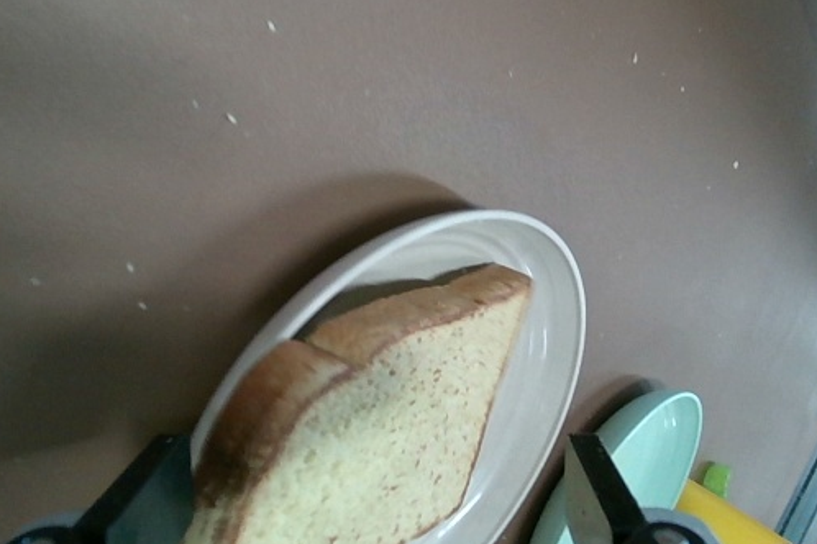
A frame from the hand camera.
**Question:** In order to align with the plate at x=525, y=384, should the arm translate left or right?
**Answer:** Right for the plate at x=525, y=384.

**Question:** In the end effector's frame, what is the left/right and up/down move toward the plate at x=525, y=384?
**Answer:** It's 59 millimetres right and 32 millimetres down in the gripper's frame.

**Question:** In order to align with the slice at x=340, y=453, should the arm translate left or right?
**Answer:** Left for the slice at x=340, y=453.

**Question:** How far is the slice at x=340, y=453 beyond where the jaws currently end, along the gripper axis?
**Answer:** That'd be 16 millimetres.

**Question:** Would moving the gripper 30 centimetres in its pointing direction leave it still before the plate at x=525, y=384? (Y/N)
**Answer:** N

